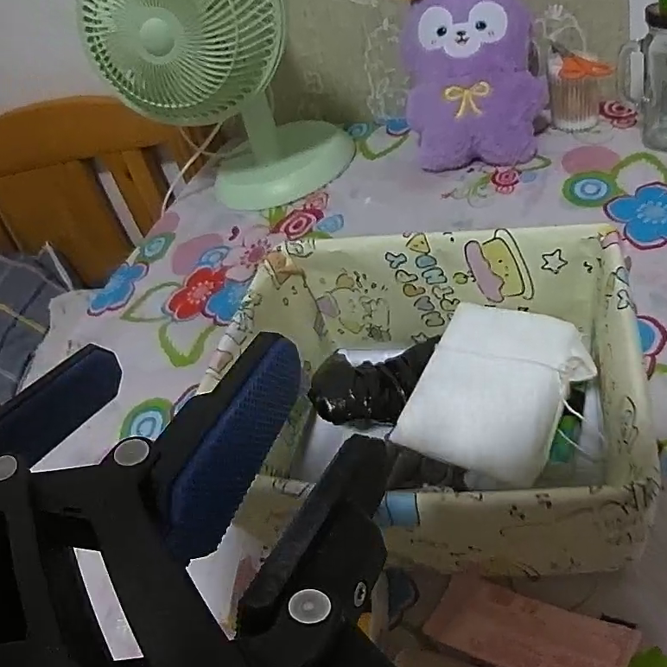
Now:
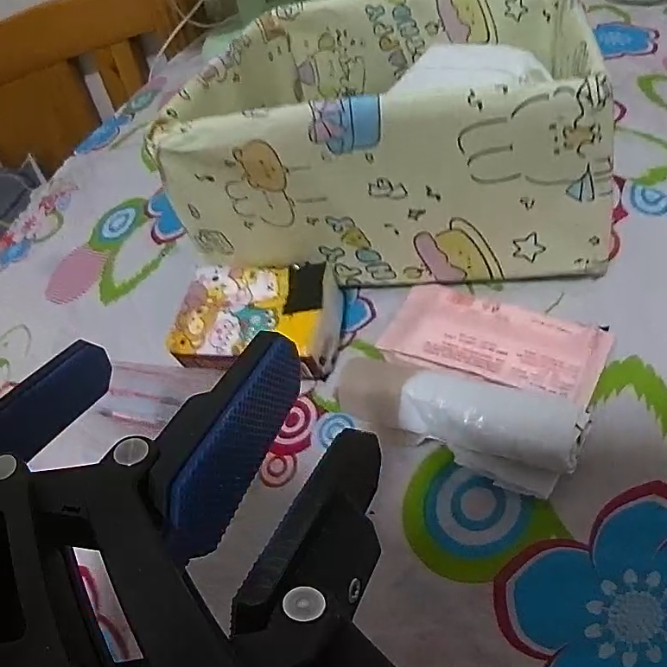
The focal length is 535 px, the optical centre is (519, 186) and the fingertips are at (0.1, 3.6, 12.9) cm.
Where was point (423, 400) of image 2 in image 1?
out of view
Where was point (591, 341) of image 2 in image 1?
[619, 641]
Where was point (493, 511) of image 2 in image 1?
out of view
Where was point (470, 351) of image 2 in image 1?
[510, 650]
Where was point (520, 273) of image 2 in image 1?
[556, 574]
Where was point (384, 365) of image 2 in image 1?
[434, 661]
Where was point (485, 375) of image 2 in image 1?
out of view
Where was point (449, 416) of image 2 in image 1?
out of view
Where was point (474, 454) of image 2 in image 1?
out of view
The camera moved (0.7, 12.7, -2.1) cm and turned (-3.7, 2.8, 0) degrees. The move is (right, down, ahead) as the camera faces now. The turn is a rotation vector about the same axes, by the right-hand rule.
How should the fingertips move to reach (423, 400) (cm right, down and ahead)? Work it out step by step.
Same point in image 1: out of view, so can't triangulate
Depth: about 17.0 cm
Right of the camera: about -3.3 cm
Down from the camera: about 7.3 cm
Offset = (right, down, depth) - fingertips = (-3.3, 7.3, 17.0) - (0.1, 3.6, 12.9) = (-3.4, 3.7, 4.1) cm
If I closed now, would that point be between the fingertips? no
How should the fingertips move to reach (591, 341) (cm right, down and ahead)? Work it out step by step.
Same point in image 1: (619, 641)
Lens distortion: too large to triangulate
Depth: about 20.2 cm
Right of the camera: about 2.8 cm
Down from the camera: about 6.1 cm
Offset = (right, down, depth) - fingertips = (2.8, 6.1, 20.2) - (0.1, 3.6, 12.9) = (2.7, 2.5, 7.3) cm
If I closed now, would that point be between the fingertips? no
